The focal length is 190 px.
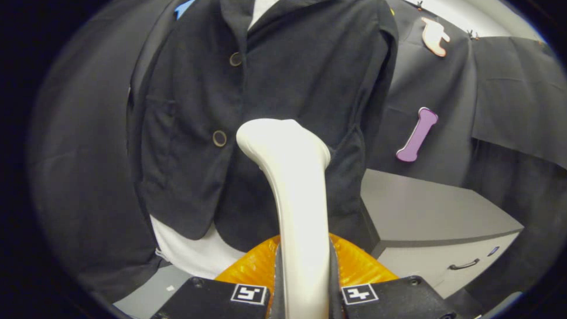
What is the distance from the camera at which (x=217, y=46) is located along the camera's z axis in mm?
223

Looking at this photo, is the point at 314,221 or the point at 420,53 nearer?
the point at 314,221

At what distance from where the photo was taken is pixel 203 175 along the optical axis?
10.27 inches

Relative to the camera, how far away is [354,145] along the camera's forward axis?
9.66 inches

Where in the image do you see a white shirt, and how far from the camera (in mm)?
(193, 252), 302 mm

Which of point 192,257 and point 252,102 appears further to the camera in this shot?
point 192,257

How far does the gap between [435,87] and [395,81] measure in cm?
23.6

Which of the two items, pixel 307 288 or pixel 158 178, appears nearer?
pixel 307 288

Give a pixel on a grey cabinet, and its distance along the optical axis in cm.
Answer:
(433,223), 22.1 cm

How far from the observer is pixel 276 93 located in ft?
0.79

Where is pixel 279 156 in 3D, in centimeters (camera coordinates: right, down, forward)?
(-0.3, -0.2, 13.7)

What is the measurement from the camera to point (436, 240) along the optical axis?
0.17 meters

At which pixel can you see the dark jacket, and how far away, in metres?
[281, 76], 0.236 metres

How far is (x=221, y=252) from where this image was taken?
291 millimetres

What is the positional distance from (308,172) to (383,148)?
747mm

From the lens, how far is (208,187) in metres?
0.26

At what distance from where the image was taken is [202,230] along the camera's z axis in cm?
26.9

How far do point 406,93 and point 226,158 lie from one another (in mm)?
786

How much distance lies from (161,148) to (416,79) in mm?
927

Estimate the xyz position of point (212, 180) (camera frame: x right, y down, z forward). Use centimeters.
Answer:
(-10.1, 3.2, 25.6)

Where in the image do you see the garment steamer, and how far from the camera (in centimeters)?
(295, 211), 11.9 centimeters
